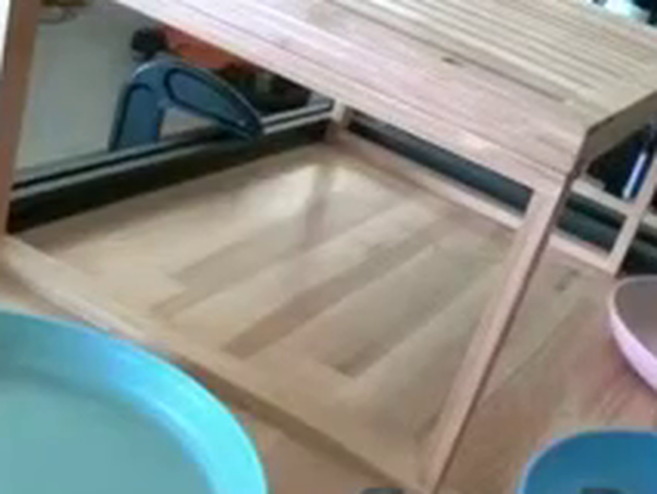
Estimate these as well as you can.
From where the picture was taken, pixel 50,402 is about 39.9 cm away.
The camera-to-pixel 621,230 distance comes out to 78.4 cm.
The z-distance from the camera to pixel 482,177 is 81.9 cm.
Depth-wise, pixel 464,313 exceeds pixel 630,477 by 15.7 cm.
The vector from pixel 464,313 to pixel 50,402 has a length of 26.9 cm.
